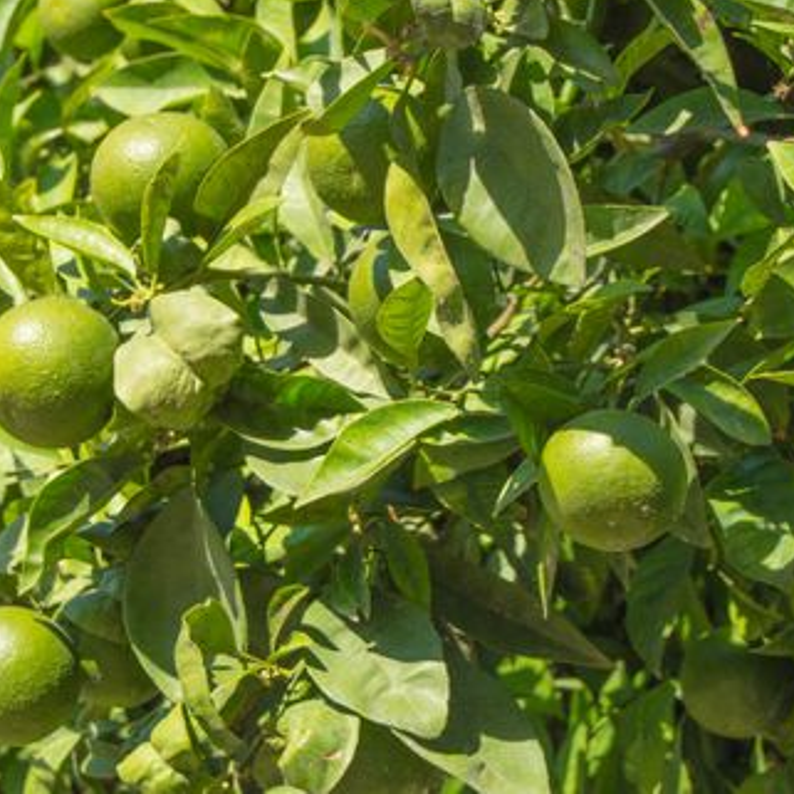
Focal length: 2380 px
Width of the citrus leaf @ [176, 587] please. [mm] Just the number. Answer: 52
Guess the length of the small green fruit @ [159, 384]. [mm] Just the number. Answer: 45
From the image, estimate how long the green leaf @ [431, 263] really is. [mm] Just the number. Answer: 90
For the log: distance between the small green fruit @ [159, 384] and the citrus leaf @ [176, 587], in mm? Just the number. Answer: 120
